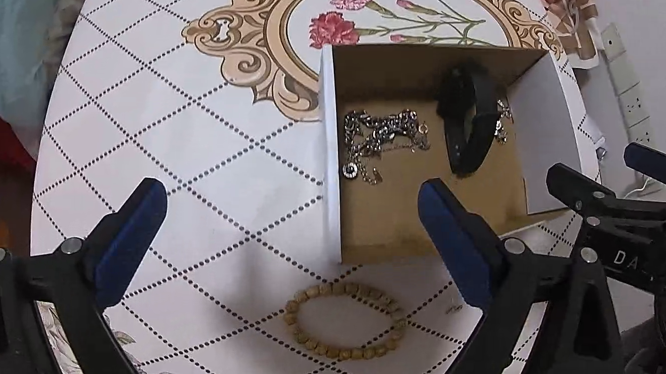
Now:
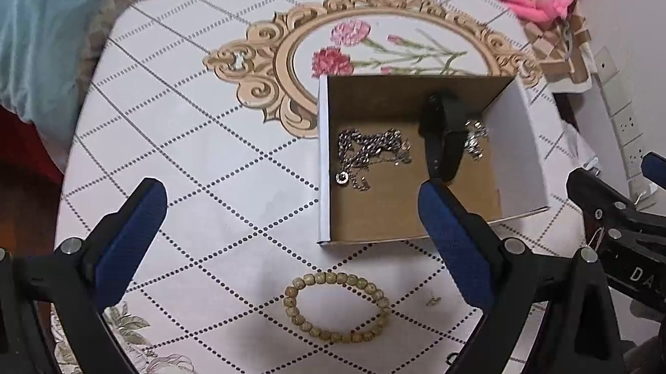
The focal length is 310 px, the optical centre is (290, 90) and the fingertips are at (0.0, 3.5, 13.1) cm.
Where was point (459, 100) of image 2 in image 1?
[487, 75]
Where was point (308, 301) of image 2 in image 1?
[312, 316]
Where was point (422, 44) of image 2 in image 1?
[435, 10]
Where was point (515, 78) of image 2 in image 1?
[547, 51]
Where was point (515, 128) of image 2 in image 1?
[546, 109]
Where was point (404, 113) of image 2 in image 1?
[420, 91]
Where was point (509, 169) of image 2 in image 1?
[539, 157]
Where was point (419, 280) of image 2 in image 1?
[438, 286]
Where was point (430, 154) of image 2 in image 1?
[450, 138]
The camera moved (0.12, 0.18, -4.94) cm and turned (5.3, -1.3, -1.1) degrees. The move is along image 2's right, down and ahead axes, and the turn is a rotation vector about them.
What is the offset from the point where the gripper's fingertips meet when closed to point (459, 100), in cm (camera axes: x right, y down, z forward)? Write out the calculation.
In image 1: (487, 75)
Lens distortion: too large to triangulate
Estimated depth ≈ 22.8 cm
Right of the camera ≈ 13.9 cm
Down from the camera ≈ 0.8 cm
From the fingertips = (right, down, depth) - fingertips = (13.9, 0.8, 22.8) - (0.0, 3.5, 13.1) = (13.9, -2.7, 9.7) cm
Between the fingers? no
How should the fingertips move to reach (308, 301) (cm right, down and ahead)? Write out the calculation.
In image 1: (312, 316)
Lens distortion: too large to triangulate
Estimated depth ≈ 20.4 cm
Right of the camera ≈ 1.4 cm
Down from the camera ≈ 16.8 cm
From the fingertips = (right, down, depth) - fingertips = (1.4, 16.8, 20.4) - (0.0, 3.5, 13.1) = (1.4, 13.3, 7.3) cm
Between the fingers? no
